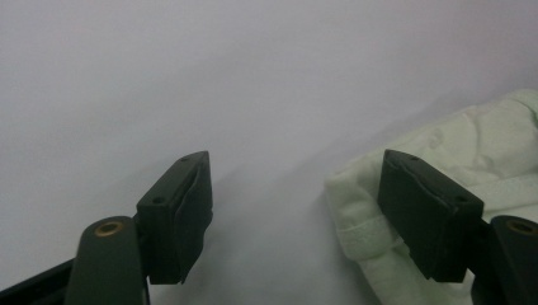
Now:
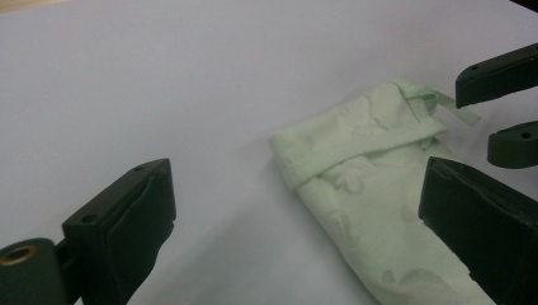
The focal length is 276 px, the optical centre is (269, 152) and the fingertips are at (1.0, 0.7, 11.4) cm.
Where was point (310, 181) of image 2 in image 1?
[380, 256]
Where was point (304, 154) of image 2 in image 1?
[375, 215]
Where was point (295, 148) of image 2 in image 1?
[361, 203]
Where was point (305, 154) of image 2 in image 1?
[377, 213]
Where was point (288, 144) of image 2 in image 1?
[353, 195]
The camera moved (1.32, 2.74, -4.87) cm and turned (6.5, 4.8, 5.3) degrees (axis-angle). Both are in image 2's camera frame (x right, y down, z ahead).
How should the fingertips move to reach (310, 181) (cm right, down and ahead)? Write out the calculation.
Match in image 1: (380, 256)
Lens distortion: small
Without the rotation = (380, 256) rotated by (-6.5, -4.8, -5.3) degrees = (369, 279)
Parallax in y = 279 - 181 = 98 px
Pixels from centre = 279 - 152 = 127 px
Depth = (focal length · move down - pixels from centre · move ahead) / parallax = (276 · 2.74 - 127 · (-4.87)) / 98 = (756.24 - (-618.49)) / 98 = 1374.73 / 98 = 14.0 cm
Right of the camera = (x - centre x) · depth / focal length = (310 - 269) · 14.0 / 276 = 2.1 cm
Down from the camera = (y - centre y) · depth / focal length = (181 - 152) · 14.0 / 276 = 1.5 cm
From the fingertips = (right, down, depth) - fingertips = (2.1, 1.5, 14.0) - (1.0, 0.7, 11.4) = (1.1, 0.8, 2.6) cm
Is that point where the fingertips would close? no
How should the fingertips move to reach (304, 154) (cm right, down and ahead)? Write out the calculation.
Match in image 1: (375, 215)
Lens distortion: small
Without the rotation = (375, 215) rotated by (-6.5, -4.8, -5.3) degrees = (359, 237)
Parallax in y = 237 - 154 = 83 px
Pixels from centre = 237 - 152 = 85 px
Depth = (focal length · move down - pixels from centre · move ahead) / parallax = (276 · 2.74 - 85 · (-4.87)) / 83 = (756.24 - (-413.95)) / 83 = 1170.19 / 83 = 14.1 cm
Right of the camera = (x - centre x) · depth / focal length = (304 - 269) · 14.1 / 276 = 1.8 cm
Down from the camera = (y - centre y) · depth / focal length = (154 - 152) · 14.1 / 276 = 0.1 cm
From the fingertips = (right, down, depth) - fingertips = (1.8, 0.1, 14.1) - (1.0, 0.7, 11.4) = (0.8, -0.6, 2.7) cm
Is that point where the fingertips would close? no
